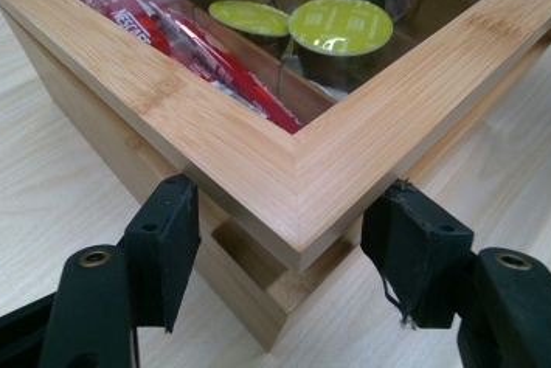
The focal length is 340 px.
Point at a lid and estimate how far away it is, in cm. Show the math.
Location: (340, 27)
Edge pixels: (289, 26), (391, 26)
Span in the image = 391 - 289 = 102 px
Real span ≈ 5.2 cm
Distance = focal length * real span / span in the image = 340 * 5.2 / 102 = 17.3 cm
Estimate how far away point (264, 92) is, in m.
0.16
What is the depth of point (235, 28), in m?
0.18
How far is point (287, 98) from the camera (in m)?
0.17
